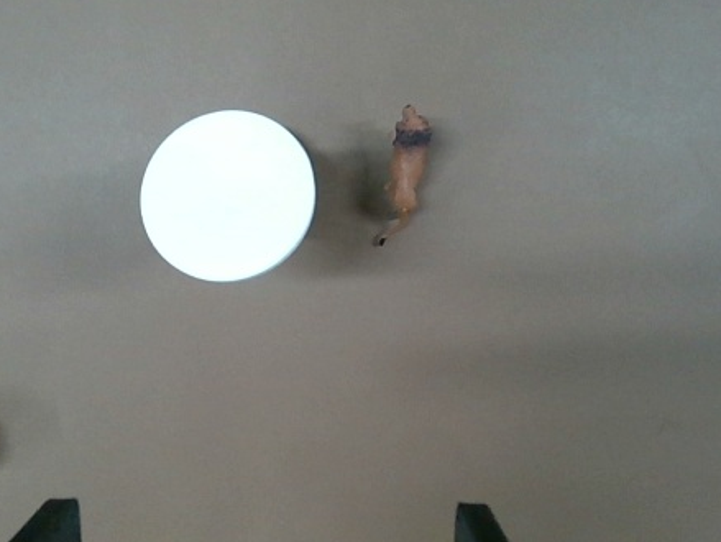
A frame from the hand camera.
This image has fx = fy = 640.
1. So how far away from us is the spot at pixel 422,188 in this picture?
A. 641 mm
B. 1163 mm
A. 641 mm
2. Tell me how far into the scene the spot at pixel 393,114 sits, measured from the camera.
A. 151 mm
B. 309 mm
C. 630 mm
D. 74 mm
C. 630 mm
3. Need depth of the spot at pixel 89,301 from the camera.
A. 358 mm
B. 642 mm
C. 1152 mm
B. 642 mm
